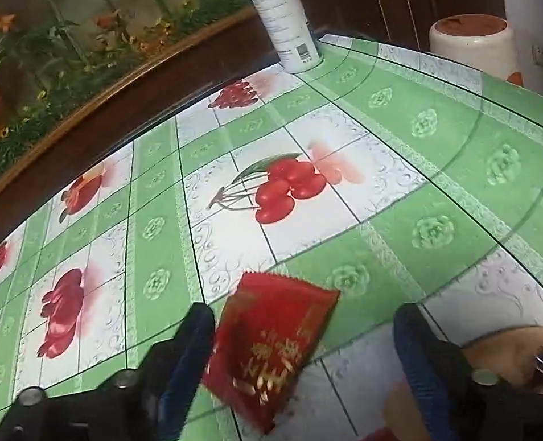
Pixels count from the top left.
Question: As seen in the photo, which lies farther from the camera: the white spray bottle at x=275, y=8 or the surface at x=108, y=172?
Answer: the surface at x=108, y=172

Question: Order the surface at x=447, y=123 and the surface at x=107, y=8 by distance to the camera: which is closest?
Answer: the surface at x=447, y=123

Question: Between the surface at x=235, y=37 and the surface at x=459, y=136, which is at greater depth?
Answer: the surface at x=235, y=37

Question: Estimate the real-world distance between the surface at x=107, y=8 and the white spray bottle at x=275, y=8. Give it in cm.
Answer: 88.1 cm

